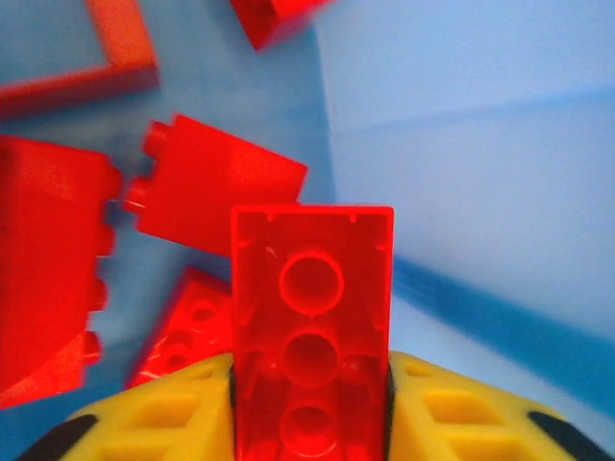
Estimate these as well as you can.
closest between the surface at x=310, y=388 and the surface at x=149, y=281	The surface at x=310, y=388.
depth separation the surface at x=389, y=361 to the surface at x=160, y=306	4.7 cm.
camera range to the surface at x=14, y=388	9.3 cm.
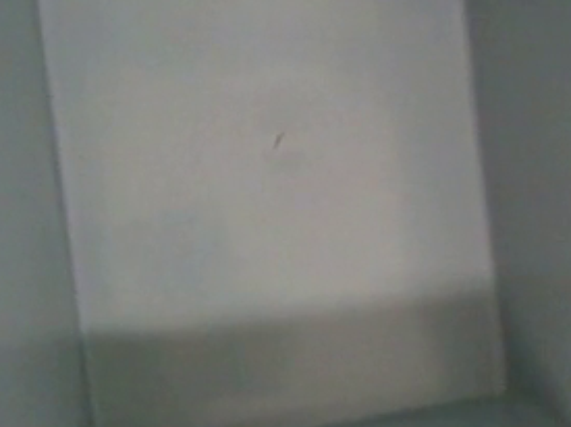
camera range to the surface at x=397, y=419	25.1 cm.
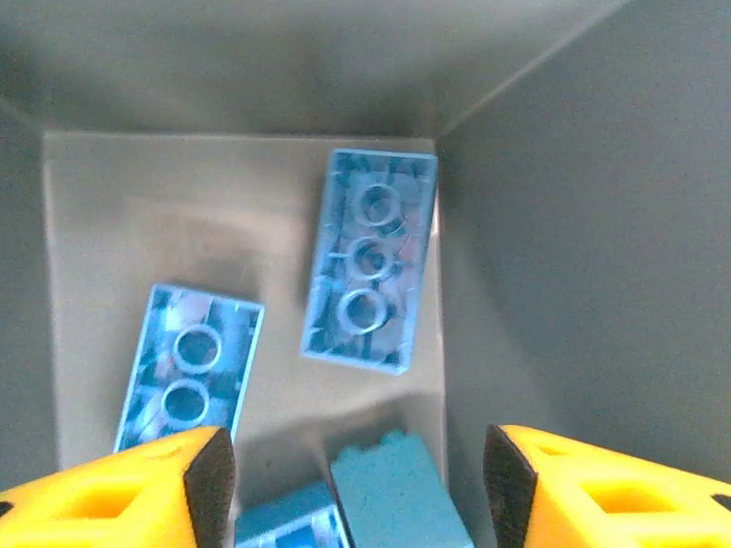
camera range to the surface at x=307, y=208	16.1 cm.
